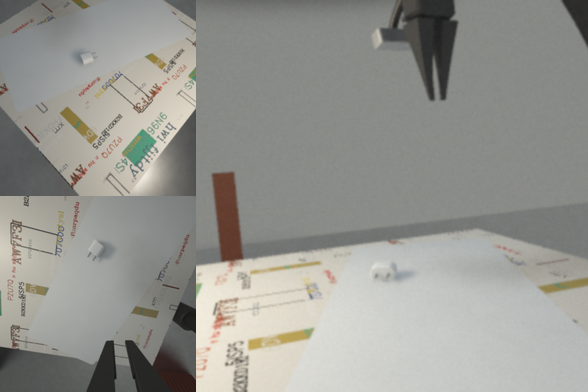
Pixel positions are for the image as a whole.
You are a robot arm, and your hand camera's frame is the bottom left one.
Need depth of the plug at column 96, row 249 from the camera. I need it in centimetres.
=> 31.2 cm
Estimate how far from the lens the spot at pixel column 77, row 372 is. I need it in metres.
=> 1.355 m
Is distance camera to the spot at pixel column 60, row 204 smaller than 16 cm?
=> no
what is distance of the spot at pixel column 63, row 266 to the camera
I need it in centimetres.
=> 35.6 cm
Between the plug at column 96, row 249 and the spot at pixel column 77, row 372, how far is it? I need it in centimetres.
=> 155.6 cm
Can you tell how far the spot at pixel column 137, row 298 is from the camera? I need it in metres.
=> 0.367 m
